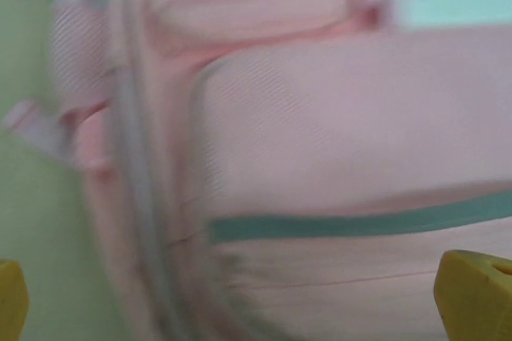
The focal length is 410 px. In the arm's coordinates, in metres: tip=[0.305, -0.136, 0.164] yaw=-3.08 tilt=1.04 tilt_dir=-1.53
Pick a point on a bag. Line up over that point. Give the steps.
Bag: at (343, 127)
Where the gripper would land: (218, 327)
Offset right in the picture ≈ 0.053 m
Offset up in the picture ≈ 0.076 m
Picture right, in the arm's axes = (cos(yaw), sin(yaw)) = (cos(-3.08), sin(-3.08)) = (-0.998, -0.062)
Picture up, in the arm's axes = (-sin(yaw), cos(yaw)) = (0.062, -0.998)
Move = offset right * picture right + offset up * picture up = 0.053 * (-0.998, -0.062) + 0.076 * (0.062, -0.998) = (-0.048, -0.079) m
Goal = tip + move = (0.305, -0.136) + (-0.048, -0.079) = (0.257, -0.215) m
Length of the move = sqrt((-0.048)^2 + (-0.079)^2) = 0.092 m
Lined up to begin with (within 0.02 m)? 0.092 >= 0.02, so no
